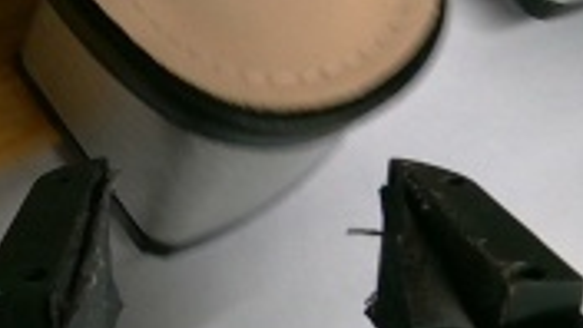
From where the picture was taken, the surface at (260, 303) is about 5.8in away.
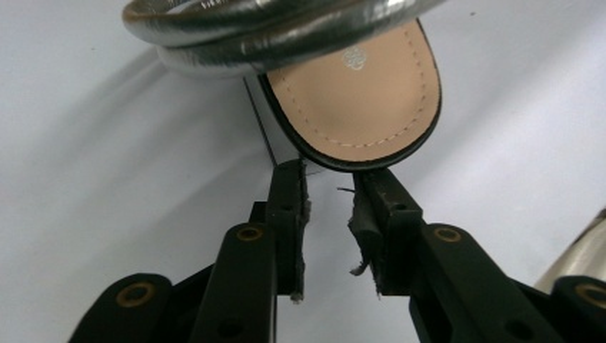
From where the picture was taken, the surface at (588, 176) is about 6.1in away.
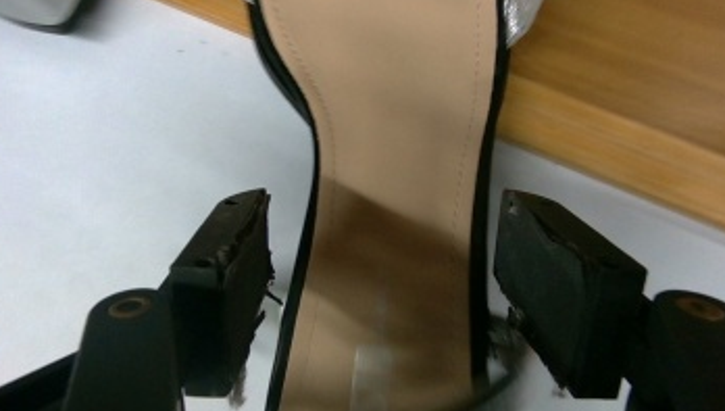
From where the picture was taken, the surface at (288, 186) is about 6.6in away.
